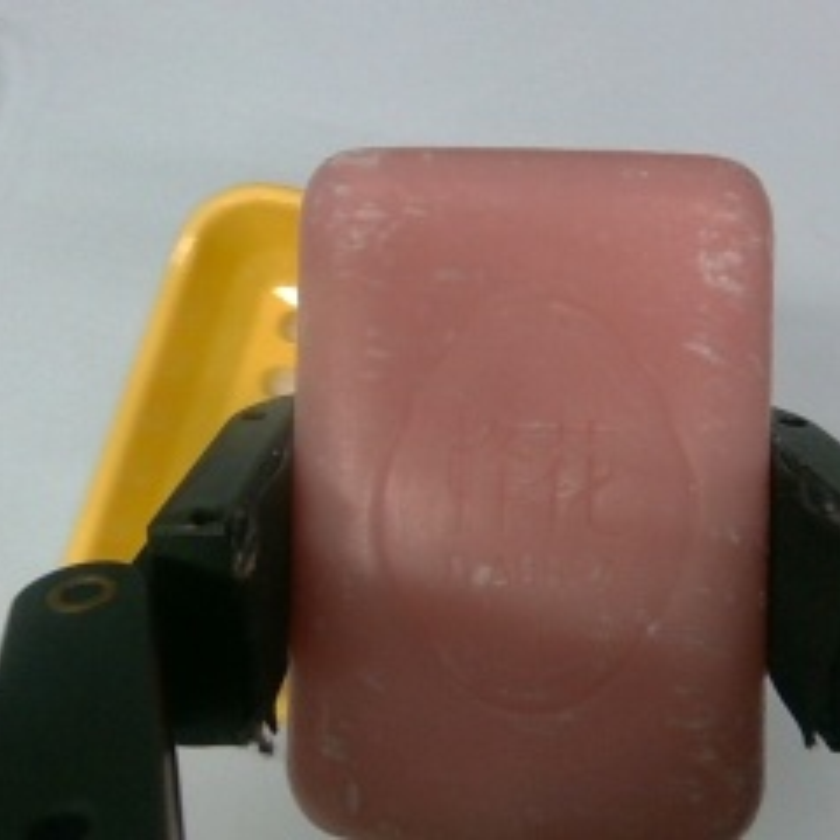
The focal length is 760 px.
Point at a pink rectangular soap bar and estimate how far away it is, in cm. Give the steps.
Position in the image: (537, 285)
Opposite edges: (294, 492), (763, 498)
Size in pixels = √((763 - 294)² + (498 - 492)²) = 469 px
Physical size ≈ 4.6 cm
Depth = focal length · physical size / size in pixels = 760 · 4.6 / 469 = 7.5 cm
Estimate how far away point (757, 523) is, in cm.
7.4
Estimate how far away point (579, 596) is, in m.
0.07
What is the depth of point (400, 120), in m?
0.25
